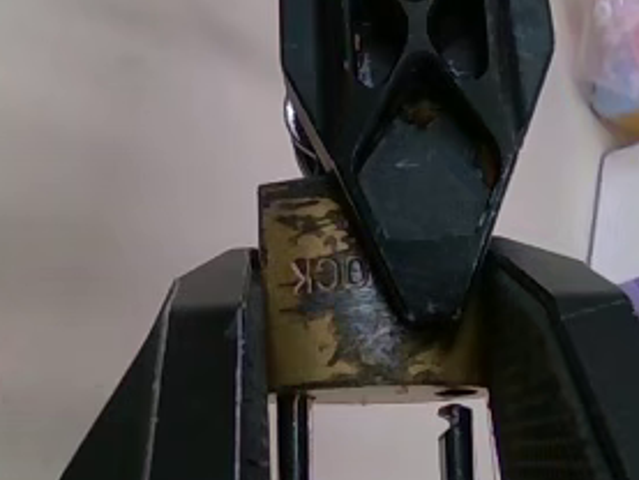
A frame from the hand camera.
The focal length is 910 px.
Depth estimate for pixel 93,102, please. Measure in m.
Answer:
About 0.238 m.
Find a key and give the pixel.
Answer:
No key in view, so I can't say.
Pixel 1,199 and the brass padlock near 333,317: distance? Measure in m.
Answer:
I get 0.141 m.
